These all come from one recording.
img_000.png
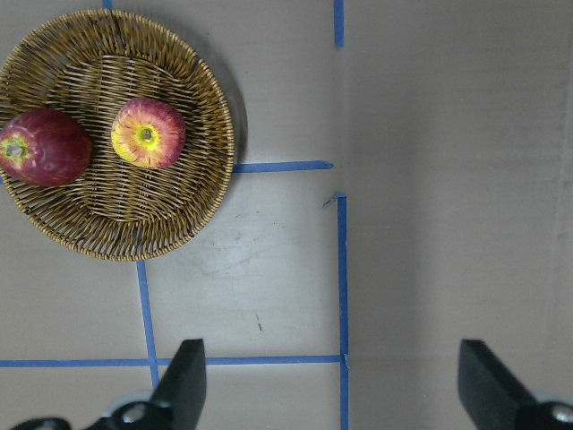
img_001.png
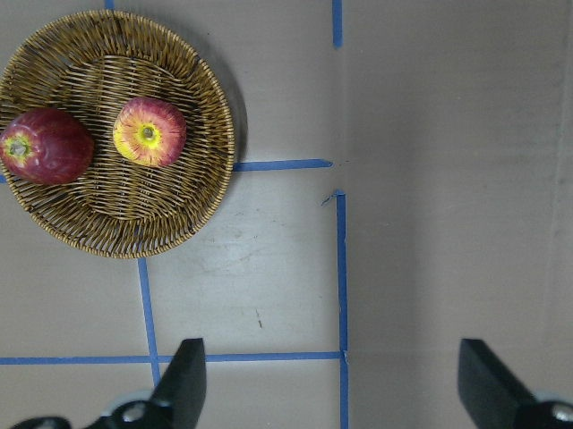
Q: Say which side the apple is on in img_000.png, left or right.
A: left
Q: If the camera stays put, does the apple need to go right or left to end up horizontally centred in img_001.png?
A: right
